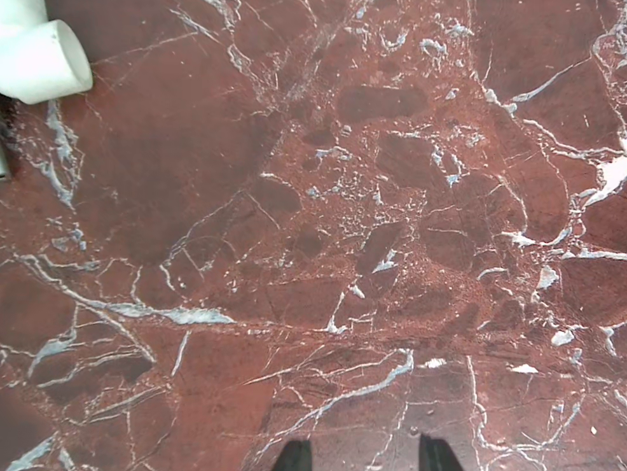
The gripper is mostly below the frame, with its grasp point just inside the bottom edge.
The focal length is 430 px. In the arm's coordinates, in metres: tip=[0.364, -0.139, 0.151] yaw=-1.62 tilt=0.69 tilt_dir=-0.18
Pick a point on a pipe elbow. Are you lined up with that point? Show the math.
Pipe elbow: pixel (20, 40)
Spot straight below the gripper: (336, 374)
Gap right in the image ≈ -0.161 m
Gap up in the image ≈ 0.153 m
Image right, in the arm's axes = (cos(yaw), sin(yaw)) = (cos(-1.62), sin(-1.62)) = (-0.049, -0.999)
Image up, in the arm's axes = (-sin(yaw), cos(yaw)) = (0.999, -0.049)
Move = gap right × image right + gap up × image up = -0.161 × (-0.049, -0.999) + 0.153 × (0.999, -0.049) = (0.161, 0.153) m
Goal = tip + move = (0.364, -0.139) + (0.161, 0.153) = (0.525, 0.014) m
Distance to move = √(0.161² + 0.153²) = 0.222 m
Lined up (within 0.02 m)? 0.222 ≥ 0.02, so no
